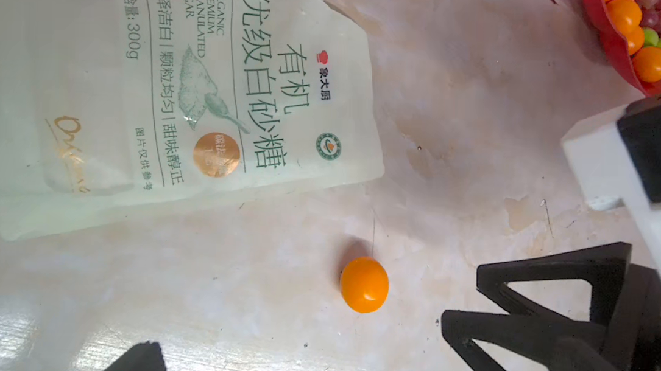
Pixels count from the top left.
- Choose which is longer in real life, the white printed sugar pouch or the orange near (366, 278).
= white printed sugar pouch
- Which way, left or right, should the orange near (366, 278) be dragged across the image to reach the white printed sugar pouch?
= left
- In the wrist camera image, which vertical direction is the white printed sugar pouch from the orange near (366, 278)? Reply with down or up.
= up
